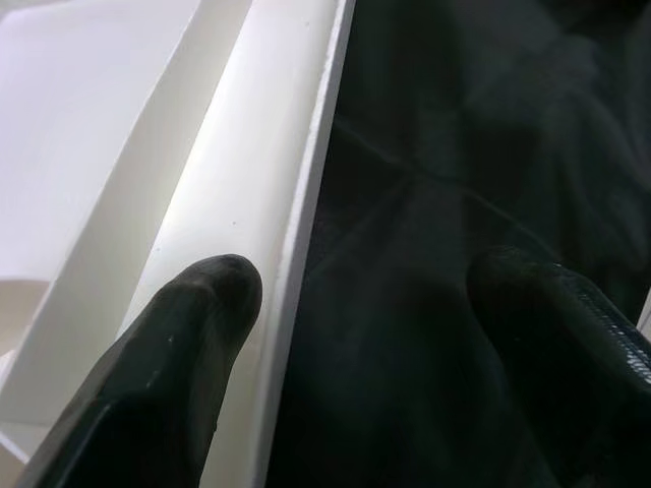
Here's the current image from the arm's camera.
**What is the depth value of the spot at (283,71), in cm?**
17.9 centimeters

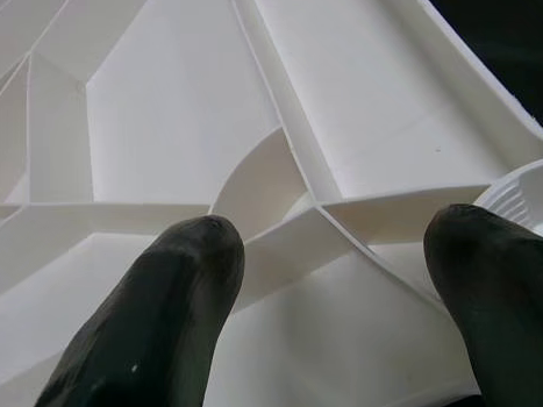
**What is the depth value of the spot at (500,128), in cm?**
12.2 centimeters

